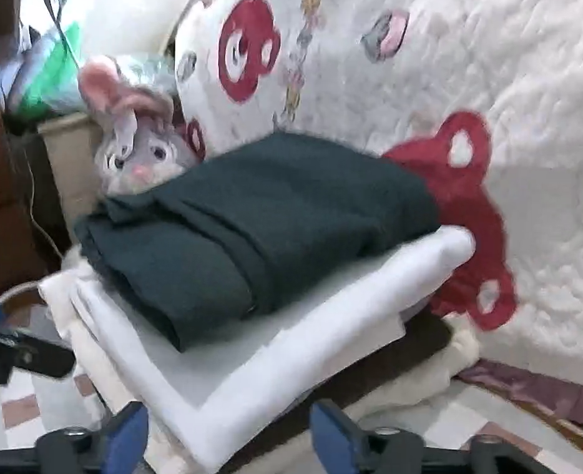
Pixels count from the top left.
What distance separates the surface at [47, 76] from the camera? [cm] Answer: The depth is 75.3 cm.
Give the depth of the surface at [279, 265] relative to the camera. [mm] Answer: Approximately 326 mm.
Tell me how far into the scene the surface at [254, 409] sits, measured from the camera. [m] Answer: Its depth is about 0.298 m.
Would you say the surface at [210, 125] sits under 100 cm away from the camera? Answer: yes
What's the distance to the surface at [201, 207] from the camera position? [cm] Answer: About 37.5 cm.
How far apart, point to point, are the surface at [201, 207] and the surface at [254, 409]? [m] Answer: Around 0.166 m, point to point.
